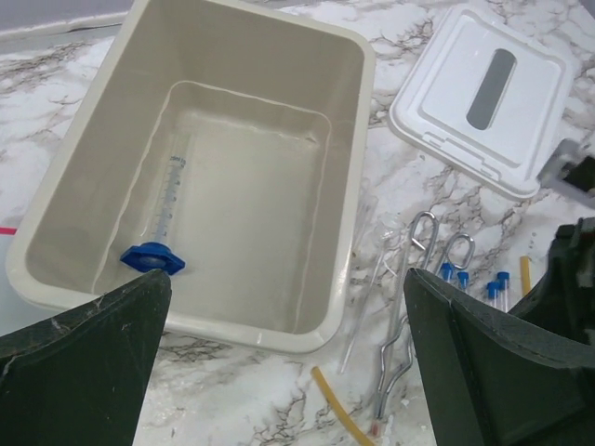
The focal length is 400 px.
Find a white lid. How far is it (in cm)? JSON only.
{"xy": [478, 106], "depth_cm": 53.9}
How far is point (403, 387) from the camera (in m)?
0.40
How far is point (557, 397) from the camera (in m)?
0.06
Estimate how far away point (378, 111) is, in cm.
52.6
